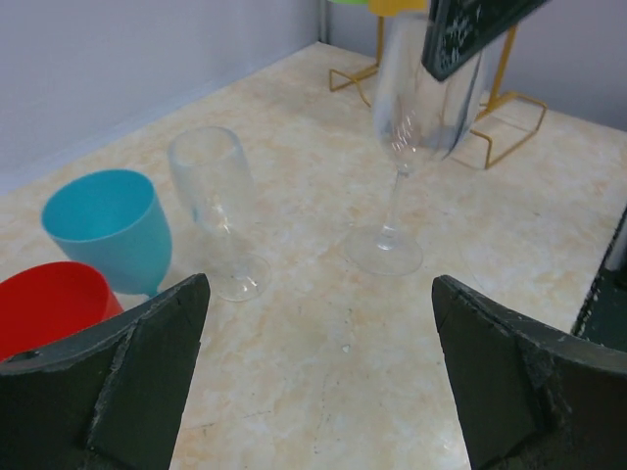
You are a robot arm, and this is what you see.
<question>In which direction, rightward or leftward from the camera, would a sideways sweep of the red cup at (51,301) bring it into contact with the stem at (386,242)? Return JSON.</question>
<answer>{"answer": "rightward"}</answer>
<question>In a depth image where larger numbers mean farther from the camera, which would have the smaller value, the stem at (386,242) or the red cup at (51,301)? Return JSON.</question>
<answer>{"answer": "the red cup"}</answer>
